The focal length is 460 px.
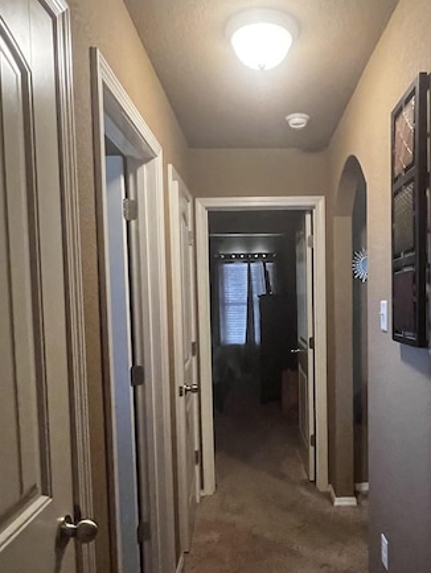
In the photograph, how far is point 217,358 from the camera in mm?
5935

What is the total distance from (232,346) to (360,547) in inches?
154

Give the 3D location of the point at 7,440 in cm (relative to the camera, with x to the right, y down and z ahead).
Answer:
(-35, 27, 81)

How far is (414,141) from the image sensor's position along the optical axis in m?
1.35

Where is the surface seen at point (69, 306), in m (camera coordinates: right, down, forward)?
(-0.32, 0.05, 1.06)

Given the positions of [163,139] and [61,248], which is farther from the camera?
[163,139]

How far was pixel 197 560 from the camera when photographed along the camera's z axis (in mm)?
2365

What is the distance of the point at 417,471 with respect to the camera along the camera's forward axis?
137 cm

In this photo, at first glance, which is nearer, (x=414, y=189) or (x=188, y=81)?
(x=414, y=189)

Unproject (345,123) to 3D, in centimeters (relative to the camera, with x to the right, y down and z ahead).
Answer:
(72, -87, 248)

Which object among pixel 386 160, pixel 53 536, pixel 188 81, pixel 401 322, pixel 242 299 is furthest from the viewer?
pixel 242 299

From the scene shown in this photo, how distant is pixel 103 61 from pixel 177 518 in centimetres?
204

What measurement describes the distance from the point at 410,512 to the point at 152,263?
4.64 feet

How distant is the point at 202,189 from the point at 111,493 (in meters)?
2.27

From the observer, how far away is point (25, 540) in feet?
2.73

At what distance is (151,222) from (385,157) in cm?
101

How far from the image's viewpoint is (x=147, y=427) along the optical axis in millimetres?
2041

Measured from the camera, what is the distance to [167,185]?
2.30 m

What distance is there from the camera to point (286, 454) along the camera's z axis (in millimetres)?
3841

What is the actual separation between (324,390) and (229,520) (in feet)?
3.39

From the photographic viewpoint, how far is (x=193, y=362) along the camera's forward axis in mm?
2982

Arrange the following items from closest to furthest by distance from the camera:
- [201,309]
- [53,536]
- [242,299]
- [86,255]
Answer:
[53,536] < [86,255] < [201,309] < [242,299]

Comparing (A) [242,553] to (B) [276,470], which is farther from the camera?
(B) [276,470]
